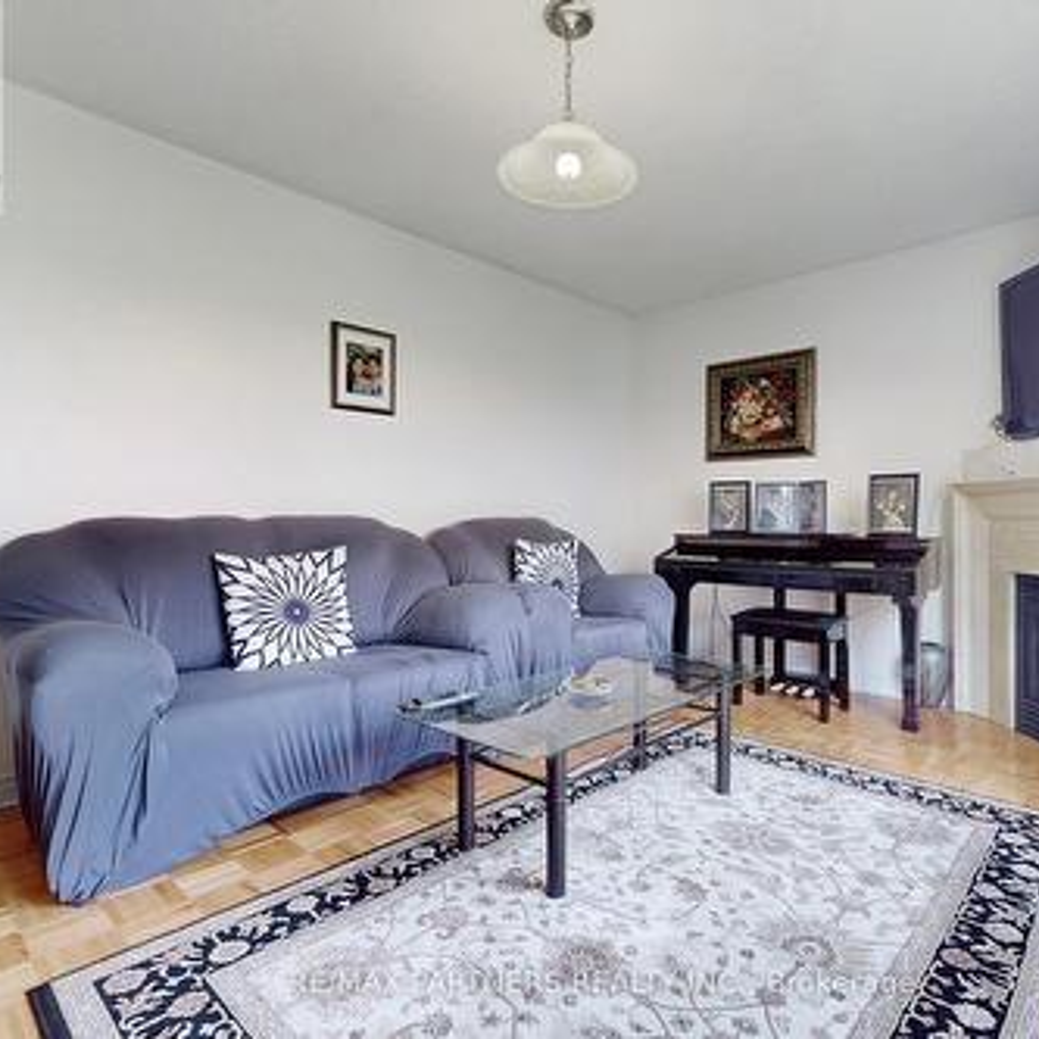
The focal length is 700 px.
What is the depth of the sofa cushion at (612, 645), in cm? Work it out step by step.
Edge pixels: (574, 643), (648, 634)
Actual size ≈ 32.9 cm
Size in pixels = sqrt((648 - 574)^2 + (643 - 634)^2) = 75 px
Depth = focal length * actual size / size in pixels = 700 * 32.9 / 75 = 307.1 cm
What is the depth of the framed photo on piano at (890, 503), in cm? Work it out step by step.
Edge pixels: (895, 473), (895, 534)
Actual size ≈ 30.9 cm
Size in pixels = 534 - 473 = 61 px
Depth = focal length * actual size / size in pixels = 700 * 30.9 / 61 = 354.6 cm
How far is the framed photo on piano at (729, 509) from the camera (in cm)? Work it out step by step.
Edge pixels: (729, 480), (729, 532)
Actual size ≈ 31.2 cm
Size in pixels = 532 - 480 = 52 px
Depth = focal length * actual size / size in pixels = 700 * 31.2 / 52 = 420.0 cm
